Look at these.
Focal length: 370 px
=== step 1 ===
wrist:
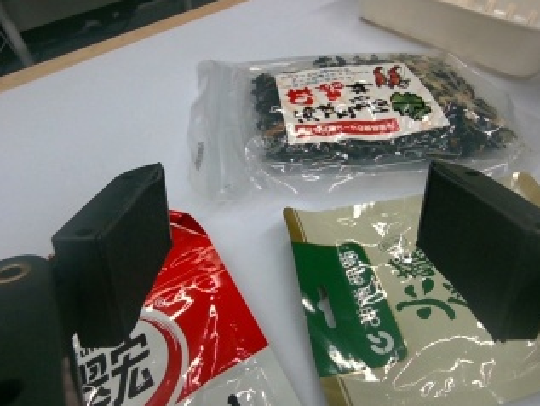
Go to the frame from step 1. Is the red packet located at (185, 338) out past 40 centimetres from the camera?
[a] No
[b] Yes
a
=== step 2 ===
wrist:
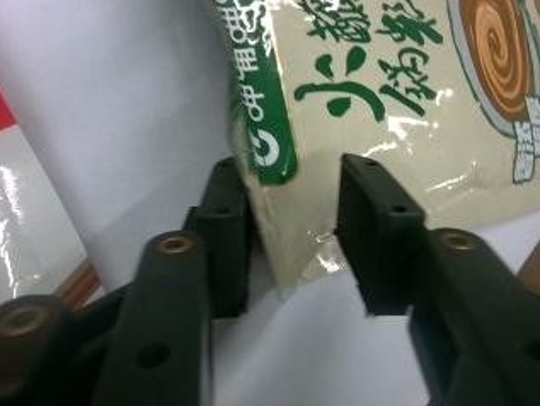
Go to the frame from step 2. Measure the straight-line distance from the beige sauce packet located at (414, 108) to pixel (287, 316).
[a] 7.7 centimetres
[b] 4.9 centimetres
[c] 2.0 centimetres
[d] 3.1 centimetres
a
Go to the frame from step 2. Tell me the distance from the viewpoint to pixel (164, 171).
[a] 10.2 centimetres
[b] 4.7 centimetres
a
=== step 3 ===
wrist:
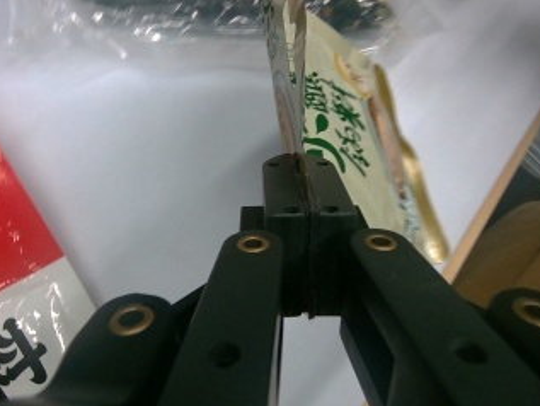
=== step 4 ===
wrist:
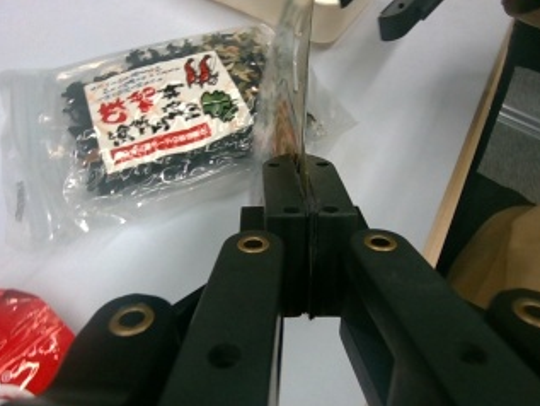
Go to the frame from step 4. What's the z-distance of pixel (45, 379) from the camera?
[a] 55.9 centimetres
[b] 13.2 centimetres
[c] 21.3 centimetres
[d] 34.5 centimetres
c
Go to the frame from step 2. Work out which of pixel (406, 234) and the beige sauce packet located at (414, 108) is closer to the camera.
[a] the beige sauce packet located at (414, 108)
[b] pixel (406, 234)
b
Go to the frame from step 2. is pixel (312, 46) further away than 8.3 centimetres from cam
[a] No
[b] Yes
b
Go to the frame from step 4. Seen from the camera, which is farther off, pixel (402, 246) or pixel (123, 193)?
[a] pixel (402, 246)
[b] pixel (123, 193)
b
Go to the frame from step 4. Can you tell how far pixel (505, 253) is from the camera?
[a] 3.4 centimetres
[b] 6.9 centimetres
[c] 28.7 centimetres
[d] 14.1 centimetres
c
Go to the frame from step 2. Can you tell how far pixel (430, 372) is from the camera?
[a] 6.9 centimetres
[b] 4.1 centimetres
a
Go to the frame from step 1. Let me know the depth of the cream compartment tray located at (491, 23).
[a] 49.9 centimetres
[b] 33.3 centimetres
b
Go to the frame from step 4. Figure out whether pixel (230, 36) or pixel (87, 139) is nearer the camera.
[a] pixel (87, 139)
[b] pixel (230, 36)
a
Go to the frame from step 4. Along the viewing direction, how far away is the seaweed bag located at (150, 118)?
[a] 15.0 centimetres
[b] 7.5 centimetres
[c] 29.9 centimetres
c
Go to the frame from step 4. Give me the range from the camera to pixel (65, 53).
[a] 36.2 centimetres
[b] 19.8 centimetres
a
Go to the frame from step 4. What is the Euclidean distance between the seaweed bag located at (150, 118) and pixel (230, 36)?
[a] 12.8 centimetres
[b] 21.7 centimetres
a
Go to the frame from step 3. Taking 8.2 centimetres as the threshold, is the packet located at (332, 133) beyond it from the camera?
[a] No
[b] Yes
b
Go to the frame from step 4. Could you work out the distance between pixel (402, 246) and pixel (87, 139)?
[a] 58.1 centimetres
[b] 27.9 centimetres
b
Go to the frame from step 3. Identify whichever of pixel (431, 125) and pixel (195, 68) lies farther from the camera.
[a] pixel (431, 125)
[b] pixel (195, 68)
a
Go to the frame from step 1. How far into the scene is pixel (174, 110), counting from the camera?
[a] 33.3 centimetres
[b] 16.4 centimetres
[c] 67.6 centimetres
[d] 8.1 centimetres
a
